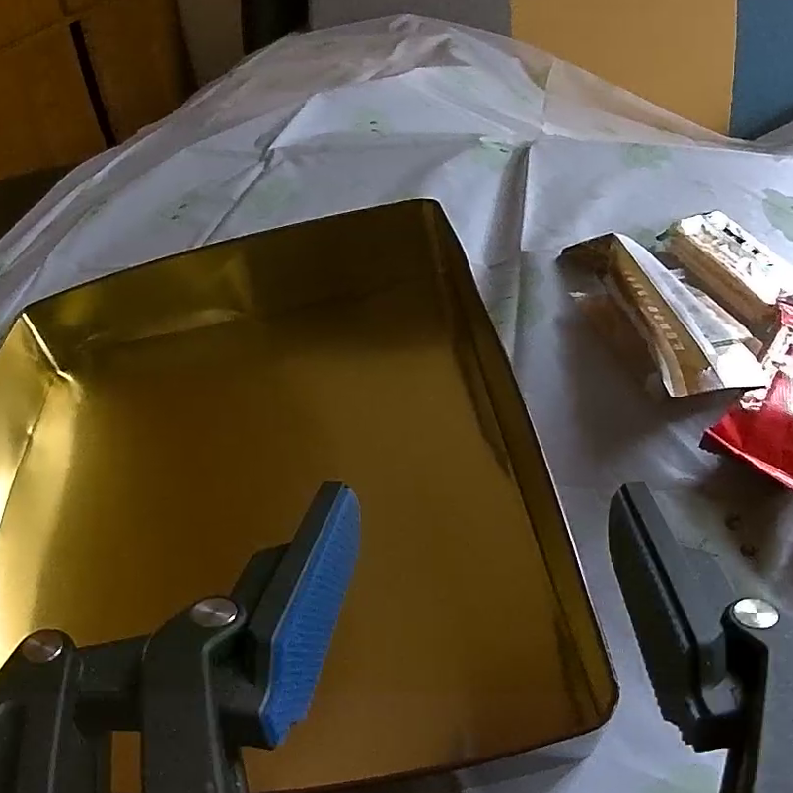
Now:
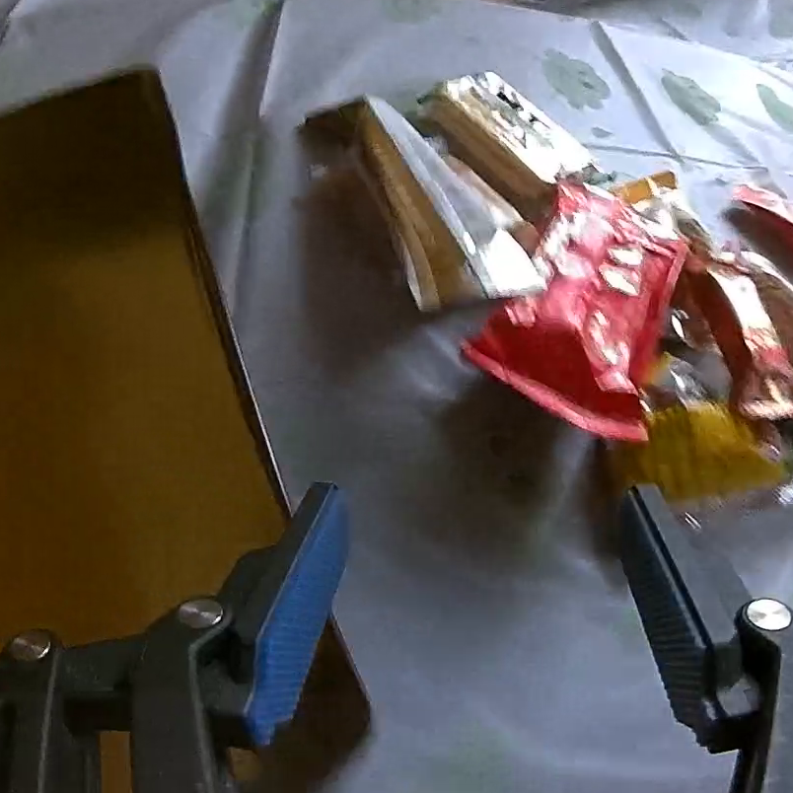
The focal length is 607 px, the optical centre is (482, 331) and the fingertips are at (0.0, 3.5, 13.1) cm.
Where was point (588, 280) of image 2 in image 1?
out of view
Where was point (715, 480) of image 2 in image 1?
out of view
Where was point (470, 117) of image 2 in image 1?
[703, 251]
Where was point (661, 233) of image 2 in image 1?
out of view
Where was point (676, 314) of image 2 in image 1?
out of view
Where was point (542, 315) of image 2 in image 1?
[769, 405]
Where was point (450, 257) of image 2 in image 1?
[695, 361]
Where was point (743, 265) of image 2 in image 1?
out of view
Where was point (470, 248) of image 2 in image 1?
[712, 354]
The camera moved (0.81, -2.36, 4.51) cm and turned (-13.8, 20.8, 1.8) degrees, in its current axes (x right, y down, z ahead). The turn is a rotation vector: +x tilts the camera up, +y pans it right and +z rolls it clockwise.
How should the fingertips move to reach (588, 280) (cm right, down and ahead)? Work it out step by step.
In image 1: out of view, so can't triangulate
Estimated depth ≈ 20.9 cm
Right of the camera = (x − centre x) × depth / focal length = (588 − 482) × 20.9 / 607 = 3.6 cm
Down from the camera = (y − centre y) × depth / focal length = (280 − 331) × 20.9 / 607 = -1.8 cm
Offset = (right, down, depth) − fingertips = (3.6, -1.8, 20.9) − (0.0, 3.5, 13.1) = (3.6, -5.3, 7.8) cm
Between the fingers? no
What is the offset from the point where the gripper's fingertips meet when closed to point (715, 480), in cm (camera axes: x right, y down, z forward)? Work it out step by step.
In image 1: out of view, so can't triangulate
Estimated depth ≈ 19.5 cm
Right of the camera ≈ 8.1 cm
Down from the camera ≈ 5.2 cm
Offset = (right, down, depth) − fingertips = (8.1, 5.2, 19.5) − (0.0, 3.5, 13.1) = (8.1, 1.7, 6.4) cm
Between the fingers? no
